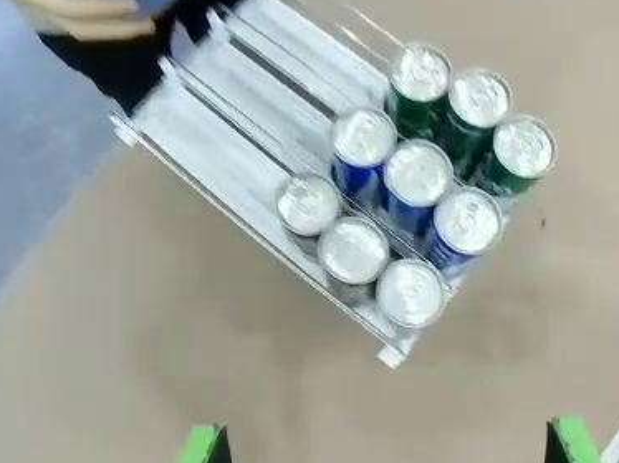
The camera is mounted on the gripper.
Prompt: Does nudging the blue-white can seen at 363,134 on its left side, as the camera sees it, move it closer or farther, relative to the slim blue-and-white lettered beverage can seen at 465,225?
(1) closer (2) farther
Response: (1) closer

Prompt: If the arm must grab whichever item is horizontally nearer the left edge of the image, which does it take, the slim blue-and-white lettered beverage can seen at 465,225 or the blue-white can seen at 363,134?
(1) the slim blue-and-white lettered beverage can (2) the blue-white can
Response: (2) the blue-white can

